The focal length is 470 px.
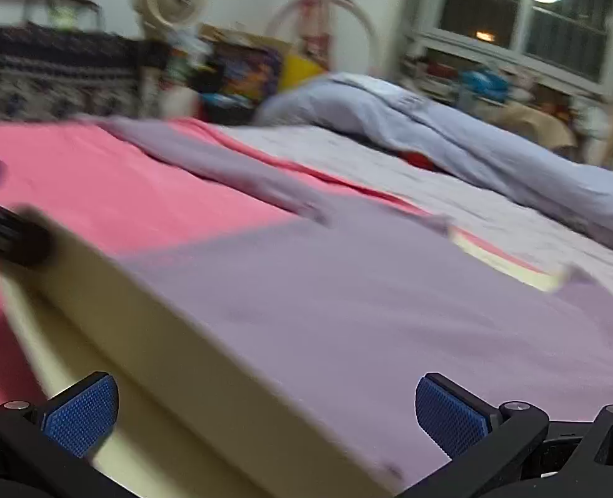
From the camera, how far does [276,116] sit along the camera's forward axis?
47.57 inches

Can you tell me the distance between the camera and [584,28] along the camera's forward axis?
2544mm

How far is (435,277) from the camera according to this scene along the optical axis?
0.39m

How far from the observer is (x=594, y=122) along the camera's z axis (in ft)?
7.00

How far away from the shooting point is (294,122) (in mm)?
1187

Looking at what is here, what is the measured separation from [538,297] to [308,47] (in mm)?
2379

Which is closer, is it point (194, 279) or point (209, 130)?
point (194, 279)

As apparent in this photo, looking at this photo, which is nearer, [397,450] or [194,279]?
[397,450]

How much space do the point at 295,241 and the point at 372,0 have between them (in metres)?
2.48

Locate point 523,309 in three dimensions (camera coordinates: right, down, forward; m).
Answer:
(0.189, 0.050, 0.373)

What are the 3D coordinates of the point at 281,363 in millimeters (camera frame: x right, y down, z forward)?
(-11, 54, 218)

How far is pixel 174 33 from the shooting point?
1472mm

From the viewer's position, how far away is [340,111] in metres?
1.14

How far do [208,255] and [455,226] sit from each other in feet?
1.41

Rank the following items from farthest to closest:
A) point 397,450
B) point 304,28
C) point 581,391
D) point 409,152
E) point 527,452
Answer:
1. point 304,28
2. point 409,152
3. point 581,391
4. point 397,450
5. point 527,452

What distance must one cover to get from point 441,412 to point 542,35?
11.078 ft

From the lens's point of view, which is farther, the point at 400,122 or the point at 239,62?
the point at 239,62

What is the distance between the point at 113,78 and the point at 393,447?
1.57 metres

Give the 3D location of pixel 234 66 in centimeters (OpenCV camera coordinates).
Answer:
(-31.6, -83.1, 199.6)

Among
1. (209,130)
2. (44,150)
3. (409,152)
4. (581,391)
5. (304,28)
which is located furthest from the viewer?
(304,28)

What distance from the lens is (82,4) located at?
4.607 feet

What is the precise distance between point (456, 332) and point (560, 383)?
0.08 meters

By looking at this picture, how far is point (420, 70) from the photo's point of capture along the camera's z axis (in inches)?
112.57
